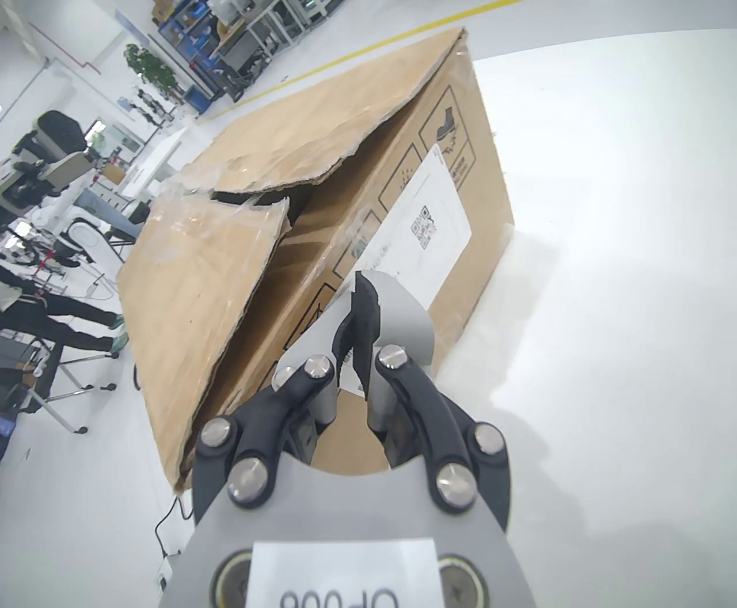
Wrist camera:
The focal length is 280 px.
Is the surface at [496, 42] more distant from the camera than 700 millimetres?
Yes.
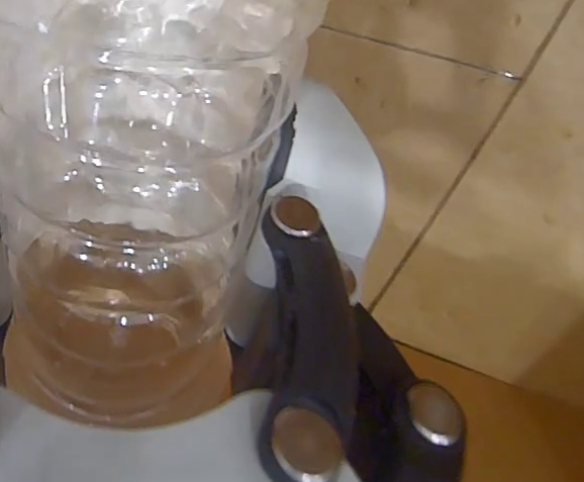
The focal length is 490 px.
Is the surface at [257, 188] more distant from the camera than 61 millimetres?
Yes.
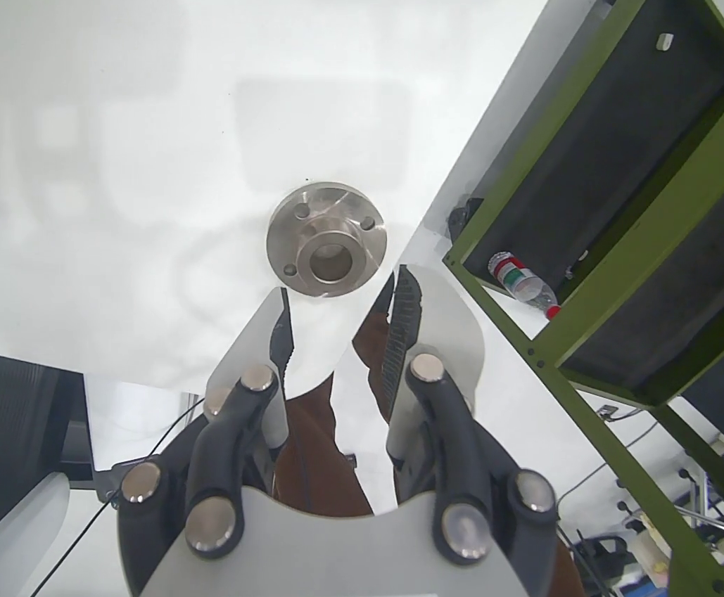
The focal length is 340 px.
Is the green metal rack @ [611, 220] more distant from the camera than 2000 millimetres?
No.
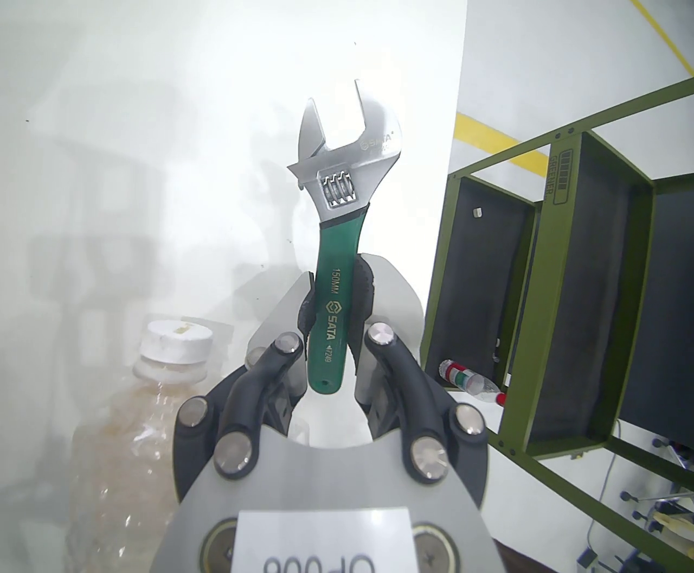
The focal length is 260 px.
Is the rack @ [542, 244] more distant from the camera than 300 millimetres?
Yes.
